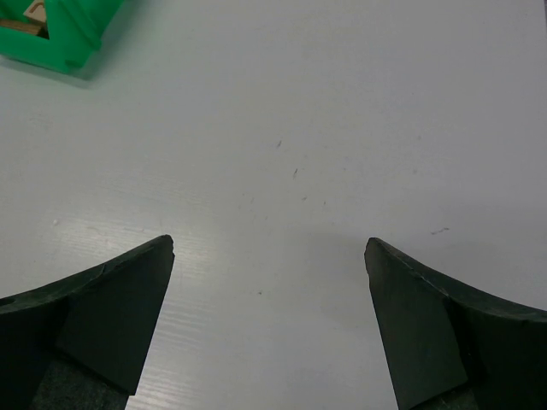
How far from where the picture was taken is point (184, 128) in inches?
14.02

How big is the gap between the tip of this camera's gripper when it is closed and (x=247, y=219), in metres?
0.176

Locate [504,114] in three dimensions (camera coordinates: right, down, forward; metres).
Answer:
(0.239, -0.095, 0.355)

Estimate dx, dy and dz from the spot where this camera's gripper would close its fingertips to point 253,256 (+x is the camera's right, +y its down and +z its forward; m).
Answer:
(-0.020, 0.031, 0.162)

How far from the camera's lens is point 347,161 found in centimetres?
34.0

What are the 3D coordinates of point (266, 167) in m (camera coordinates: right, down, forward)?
(-0.014, -0.036, 0.340)

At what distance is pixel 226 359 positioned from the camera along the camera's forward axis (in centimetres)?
28.4

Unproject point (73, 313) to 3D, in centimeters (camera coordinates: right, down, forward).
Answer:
(-5.0, 2.6, 8.0)

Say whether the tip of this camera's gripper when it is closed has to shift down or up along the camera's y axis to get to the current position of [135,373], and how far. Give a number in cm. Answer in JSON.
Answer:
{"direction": "down", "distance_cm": 4.0}

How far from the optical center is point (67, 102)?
0.371 m

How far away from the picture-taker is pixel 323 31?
1.301 ft

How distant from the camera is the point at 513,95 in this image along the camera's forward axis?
14.25 inches

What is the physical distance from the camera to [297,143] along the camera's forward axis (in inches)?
13.69

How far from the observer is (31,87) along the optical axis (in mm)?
378

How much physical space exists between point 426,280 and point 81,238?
12.75 inches

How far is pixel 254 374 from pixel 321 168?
0.650 feet

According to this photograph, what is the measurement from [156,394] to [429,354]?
0.266 meters

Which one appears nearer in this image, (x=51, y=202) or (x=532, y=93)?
(x=51, y=202)

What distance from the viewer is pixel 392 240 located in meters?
0.314

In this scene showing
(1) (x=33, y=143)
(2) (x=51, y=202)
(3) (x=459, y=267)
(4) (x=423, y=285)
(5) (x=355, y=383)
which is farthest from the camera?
(1) (x=33, y=143)

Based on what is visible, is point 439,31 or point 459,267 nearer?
point 459,267

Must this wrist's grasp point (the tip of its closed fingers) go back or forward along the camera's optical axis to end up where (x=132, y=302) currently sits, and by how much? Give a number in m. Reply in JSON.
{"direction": "back", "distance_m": 0.038}

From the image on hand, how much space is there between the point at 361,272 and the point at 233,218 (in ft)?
0.425

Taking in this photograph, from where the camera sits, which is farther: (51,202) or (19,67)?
(19,67)

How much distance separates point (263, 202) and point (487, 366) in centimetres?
27.4

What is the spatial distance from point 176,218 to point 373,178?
0.645ft

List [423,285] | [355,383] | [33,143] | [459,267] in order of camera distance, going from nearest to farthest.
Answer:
[423,285] < [355,383] < [459,267] < [33,143]
